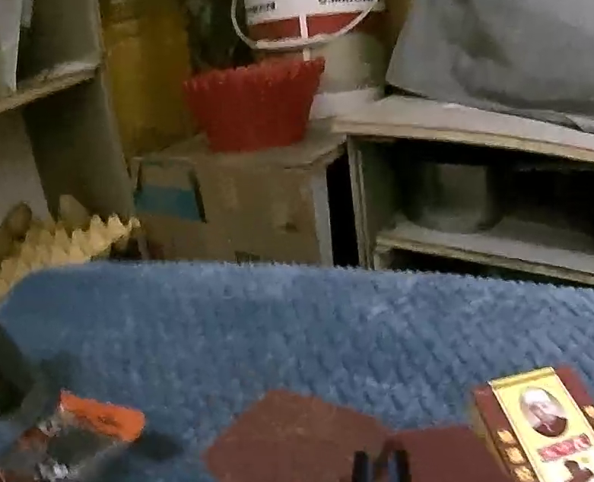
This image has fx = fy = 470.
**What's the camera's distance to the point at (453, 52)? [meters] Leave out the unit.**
0.722

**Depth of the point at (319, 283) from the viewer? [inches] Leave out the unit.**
12.8

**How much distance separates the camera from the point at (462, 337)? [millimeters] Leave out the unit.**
261

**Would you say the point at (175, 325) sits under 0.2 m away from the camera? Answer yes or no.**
no

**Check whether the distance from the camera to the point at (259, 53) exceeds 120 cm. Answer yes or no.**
no

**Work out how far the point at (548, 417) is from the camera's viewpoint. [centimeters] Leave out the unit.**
18.2

